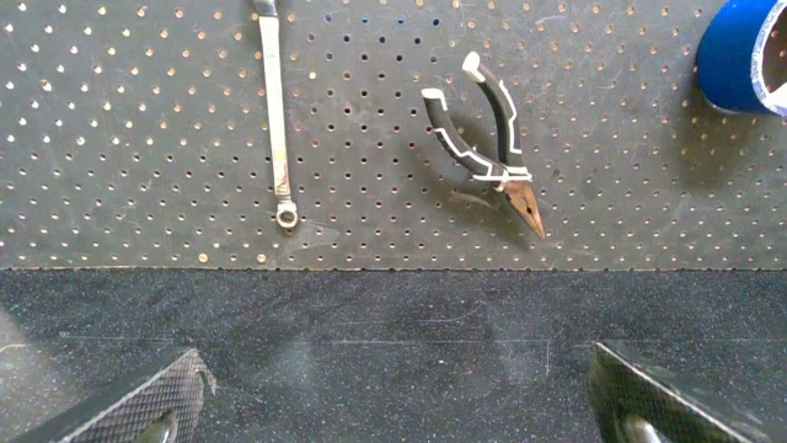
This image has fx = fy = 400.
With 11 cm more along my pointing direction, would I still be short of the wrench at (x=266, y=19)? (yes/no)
Yes
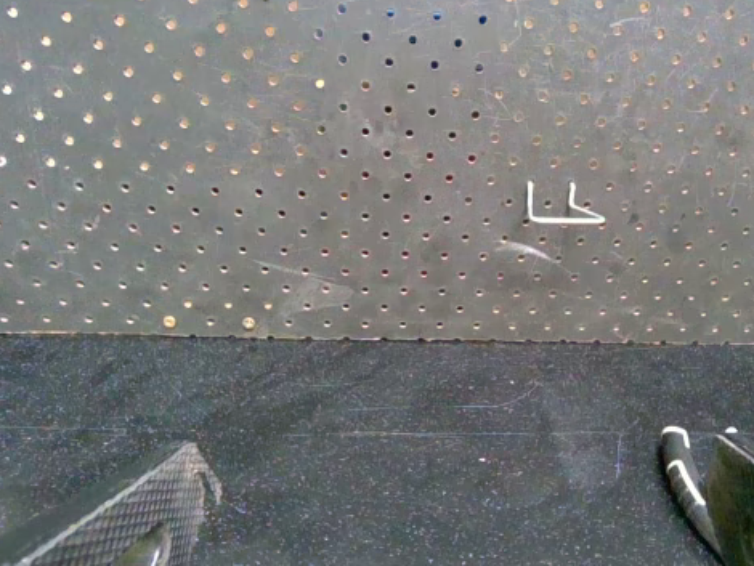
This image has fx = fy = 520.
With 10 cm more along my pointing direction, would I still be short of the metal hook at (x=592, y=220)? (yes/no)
Yes
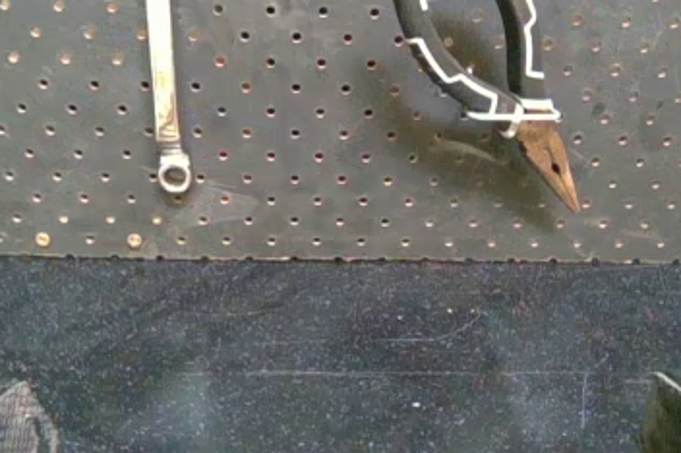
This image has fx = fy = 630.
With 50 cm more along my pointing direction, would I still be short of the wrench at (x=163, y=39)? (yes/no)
No
